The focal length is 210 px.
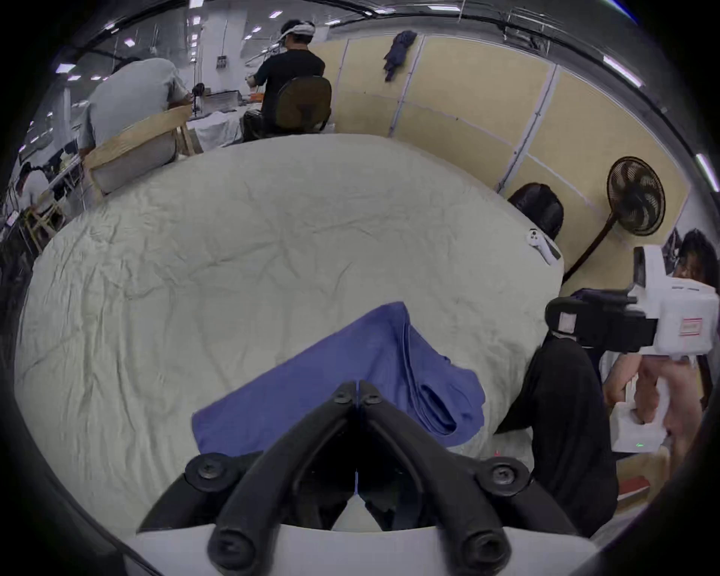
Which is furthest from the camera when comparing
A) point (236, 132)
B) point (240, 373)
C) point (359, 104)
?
point (359, 104)

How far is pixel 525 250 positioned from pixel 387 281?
20.02 inches

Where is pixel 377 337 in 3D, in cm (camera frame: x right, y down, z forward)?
(1.8, 5.1, 22.1)

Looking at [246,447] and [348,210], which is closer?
[246,447]

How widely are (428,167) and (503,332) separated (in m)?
0.744

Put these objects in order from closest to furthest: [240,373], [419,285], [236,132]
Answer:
[240,373], [419,285], [236,132]

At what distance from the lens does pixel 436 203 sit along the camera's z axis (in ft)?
1.775

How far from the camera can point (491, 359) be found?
10.76 inches

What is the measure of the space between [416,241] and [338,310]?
0.738 feet

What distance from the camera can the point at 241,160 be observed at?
1.791 feet

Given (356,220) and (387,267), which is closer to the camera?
(387,267)

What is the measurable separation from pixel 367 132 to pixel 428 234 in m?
1.780

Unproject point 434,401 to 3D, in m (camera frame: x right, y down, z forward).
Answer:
(0.073, 0.111, 0.185)

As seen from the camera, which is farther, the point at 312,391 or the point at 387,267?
the point at 387,267

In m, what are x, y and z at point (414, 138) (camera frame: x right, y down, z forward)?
(0.405, -1.131, 1.320)

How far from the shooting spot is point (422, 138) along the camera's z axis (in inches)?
49.90

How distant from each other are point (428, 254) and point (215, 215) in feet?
1.434

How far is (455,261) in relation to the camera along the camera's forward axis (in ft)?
1.296

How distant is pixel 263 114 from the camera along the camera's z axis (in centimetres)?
98.6

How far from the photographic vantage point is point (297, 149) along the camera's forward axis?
0.655 m

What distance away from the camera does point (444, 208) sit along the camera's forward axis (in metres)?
0.536

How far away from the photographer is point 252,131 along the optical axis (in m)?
1.188

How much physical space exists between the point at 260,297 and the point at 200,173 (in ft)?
1.786
